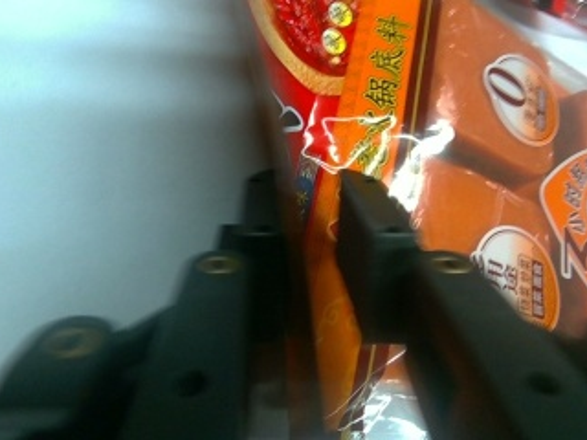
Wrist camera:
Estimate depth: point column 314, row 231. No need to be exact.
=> Approx. 95 millimeters.
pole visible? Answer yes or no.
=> No.
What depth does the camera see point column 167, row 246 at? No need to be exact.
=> Approx. 100 millimeters.
